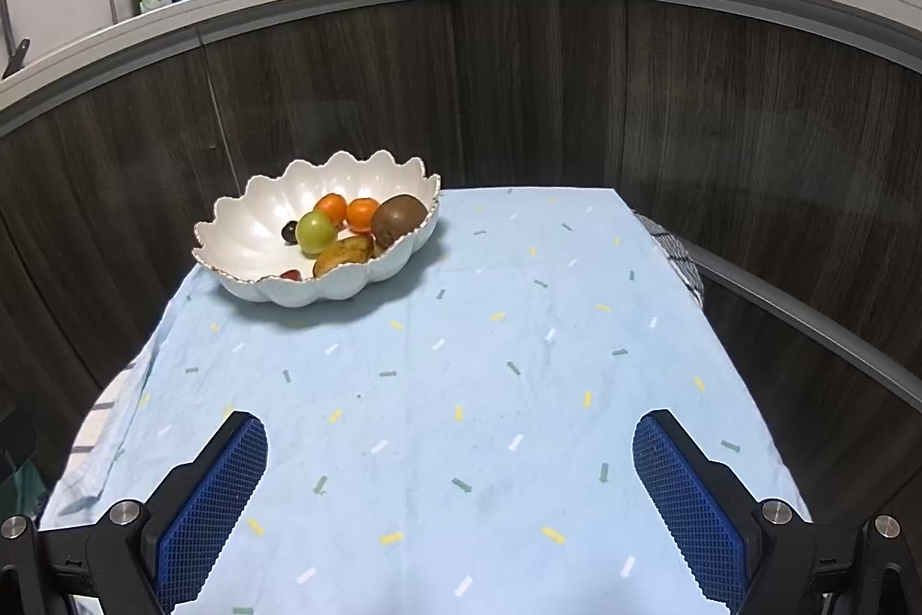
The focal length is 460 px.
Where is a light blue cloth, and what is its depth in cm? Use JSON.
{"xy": [369, 590], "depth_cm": 22.2}
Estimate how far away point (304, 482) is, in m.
0.287
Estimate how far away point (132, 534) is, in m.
0.058
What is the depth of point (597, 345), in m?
0.367
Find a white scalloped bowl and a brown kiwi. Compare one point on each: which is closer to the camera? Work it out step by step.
White scalloped bowl: pixel (241, 247), depth ≈ 51.5 cm
Brown kiwi: pixel (398, 214), depth ≈ 45.1 cm
Comparison: 45.1 < 51.5
Closer: brown kiwi
